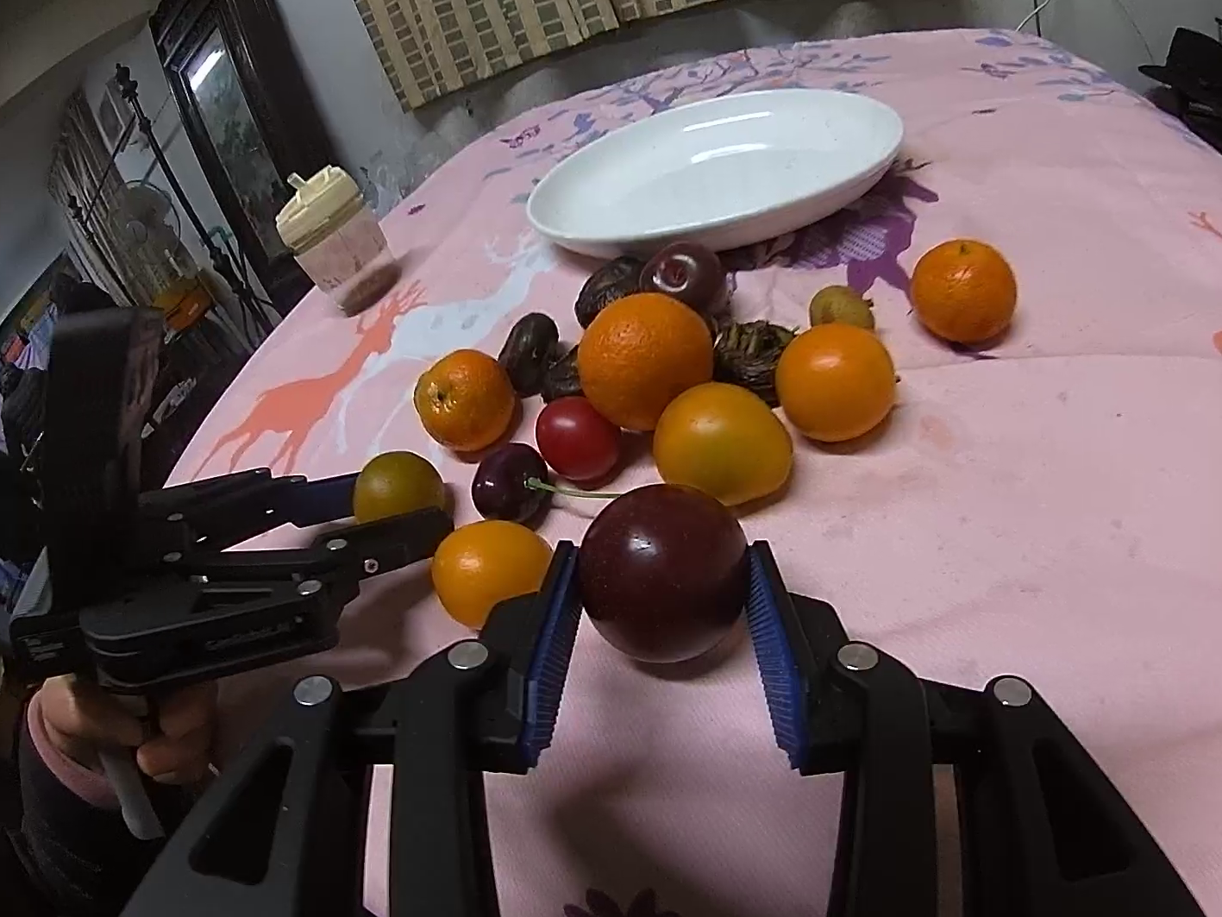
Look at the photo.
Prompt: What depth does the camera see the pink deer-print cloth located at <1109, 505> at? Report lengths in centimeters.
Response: 11.7

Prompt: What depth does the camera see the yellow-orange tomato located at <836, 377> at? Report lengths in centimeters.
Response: 15.3

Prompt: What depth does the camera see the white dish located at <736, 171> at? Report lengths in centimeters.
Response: 34.3

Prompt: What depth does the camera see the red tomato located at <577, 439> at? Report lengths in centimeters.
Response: 17.8

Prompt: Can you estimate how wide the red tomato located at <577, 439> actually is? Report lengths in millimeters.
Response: 32

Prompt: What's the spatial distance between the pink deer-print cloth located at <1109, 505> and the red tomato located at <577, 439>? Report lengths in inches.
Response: 6.9

